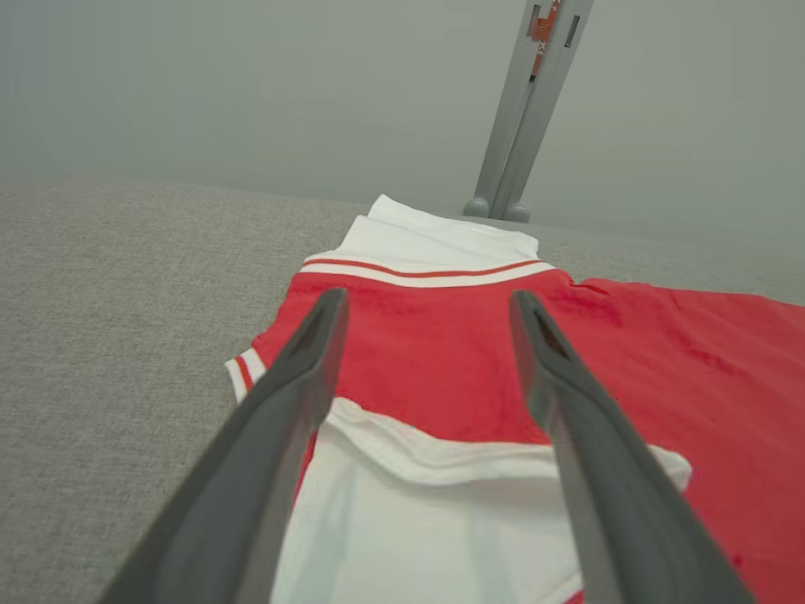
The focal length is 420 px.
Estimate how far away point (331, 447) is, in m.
0.166
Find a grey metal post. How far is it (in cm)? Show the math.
Position in the image: (532, 98)
Edge pixels: (502, 92), (554, 108)
Apparent size = √((554 − 502)² + (108 − 92)²) = 54 px
True size ≈ 7.6 cm
Distance = focal length × true size ÷ apparent size = 420 × 7.6 ÷ 54 = 59.1 cm
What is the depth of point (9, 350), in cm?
17.7
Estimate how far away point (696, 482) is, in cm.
17.7
